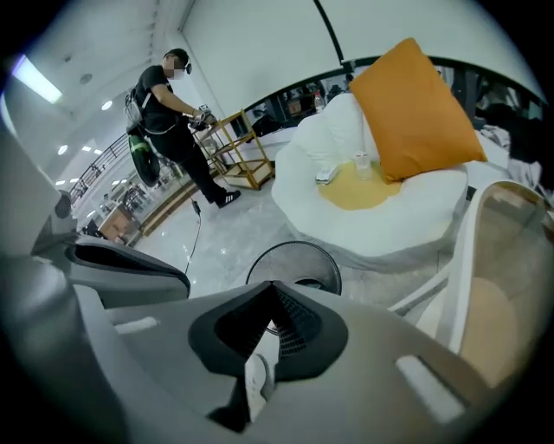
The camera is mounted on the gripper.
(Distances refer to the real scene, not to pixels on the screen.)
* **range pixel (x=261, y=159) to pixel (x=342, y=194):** 1.0m.
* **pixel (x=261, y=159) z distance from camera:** 1.3m.
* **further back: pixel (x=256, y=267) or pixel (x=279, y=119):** Pixel (x=279, y=119).
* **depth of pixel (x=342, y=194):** 0.5m.
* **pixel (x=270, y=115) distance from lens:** 1.3m.
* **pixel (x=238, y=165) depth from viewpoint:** 1.6m.
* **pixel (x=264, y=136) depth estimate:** 1.3m.
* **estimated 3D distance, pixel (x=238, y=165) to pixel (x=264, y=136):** 0.6m.
